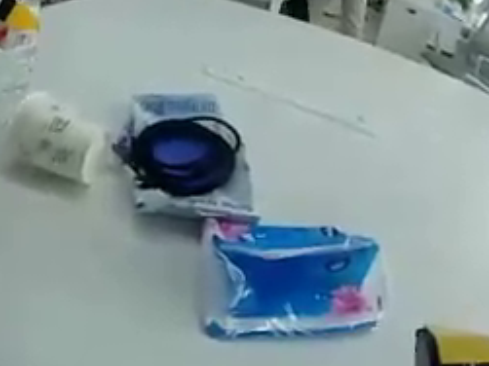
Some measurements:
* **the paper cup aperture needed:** 5.7 centimeters
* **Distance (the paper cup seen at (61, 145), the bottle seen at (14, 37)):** 16.4 centimeters
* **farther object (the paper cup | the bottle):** the bottle
